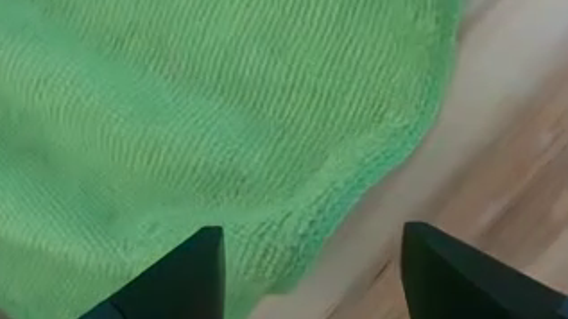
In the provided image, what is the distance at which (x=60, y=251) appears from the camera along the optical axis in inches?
5.93

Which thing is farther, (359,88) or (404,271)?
(359,88)

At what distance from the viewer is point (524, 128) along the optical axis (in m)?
0.14

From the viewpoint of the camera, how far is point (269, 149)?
146 mm

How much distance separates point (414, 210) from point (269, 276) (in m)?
0.04

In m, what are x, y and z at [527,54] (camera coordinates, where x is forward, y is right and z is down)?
(0.143, 0.059, -0.025)

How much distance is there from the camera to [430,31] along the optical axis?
134 millimetres

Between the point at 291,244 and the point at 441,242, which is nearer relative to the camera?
the point at 441,242

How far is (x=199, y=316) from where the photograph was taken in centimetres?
8.1

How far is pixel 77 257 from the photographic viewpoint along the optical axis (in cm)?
15.0

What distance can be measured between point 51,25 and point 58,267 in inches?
2.62

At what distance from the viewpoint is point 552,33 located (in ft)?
0.46

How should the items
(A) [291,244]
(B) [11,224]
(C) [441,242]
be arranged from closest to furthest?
(C) [441,242], (A) [291,244], (B) [11,224]

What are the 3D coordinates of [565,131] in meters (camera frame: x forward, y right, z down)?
(0.143, 0.068, -0.007)

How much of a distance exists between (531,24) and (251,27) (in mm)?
68

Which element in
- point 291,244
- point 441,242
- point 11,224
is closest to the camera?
point 441,242

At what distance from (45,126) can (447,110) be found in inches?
4.19

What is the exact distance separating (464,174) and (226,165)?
0.197ft

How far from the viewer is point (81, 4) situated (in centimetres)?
15.7

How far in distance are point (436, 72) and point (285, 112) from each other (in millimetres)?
37

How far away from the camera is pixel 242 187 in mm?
146

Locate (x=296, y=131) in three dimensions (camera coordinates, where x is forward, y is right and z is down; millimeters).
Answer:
(146, 3, -7)

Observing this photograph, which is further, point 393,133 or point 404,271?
point 393,133
